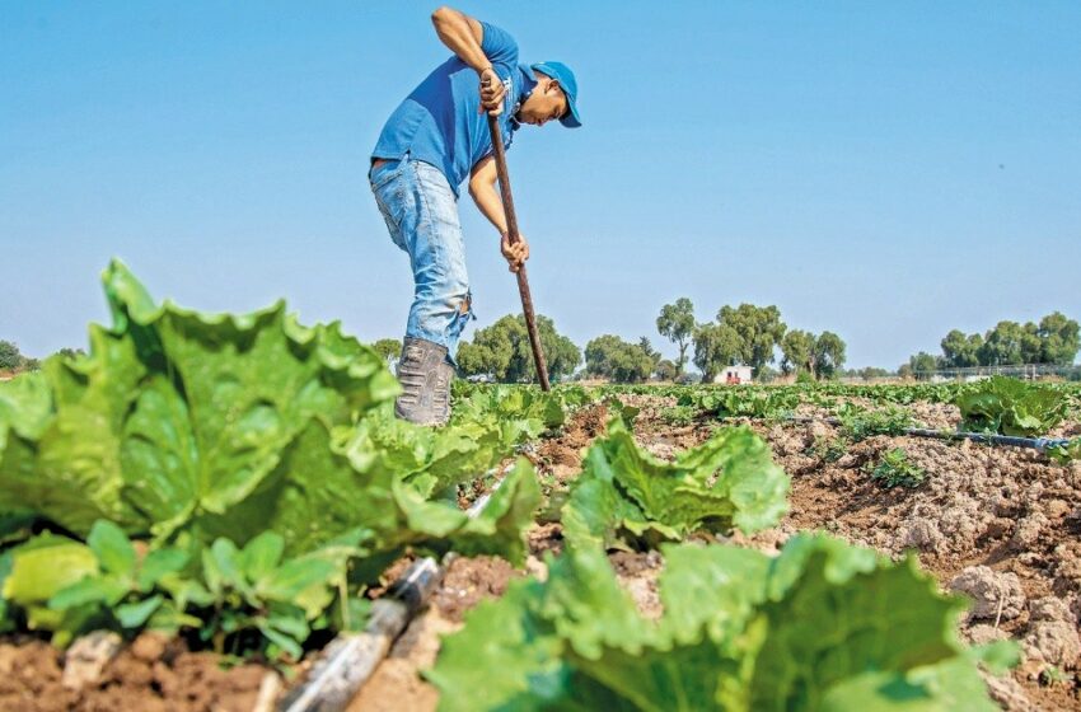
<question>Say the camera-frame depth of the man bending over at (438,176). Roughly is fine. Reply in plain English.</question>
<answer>Looks like 4.2 m.</answer>
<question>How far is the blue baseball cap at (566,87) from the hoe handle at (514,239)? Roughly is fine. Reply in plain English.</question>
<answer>Estimated: 0.6 m.</answer>
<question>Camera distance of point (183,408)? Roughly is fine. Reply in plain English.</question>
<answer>About 2.4 m.</answer>
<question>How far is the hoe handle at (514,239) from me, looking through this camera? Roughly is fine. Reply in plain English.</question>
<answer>4.5 m.</answer>
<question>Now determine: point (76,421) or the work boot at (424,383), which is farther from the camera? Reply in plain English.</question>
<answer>The work boot at (424,383) is farther.</answer>
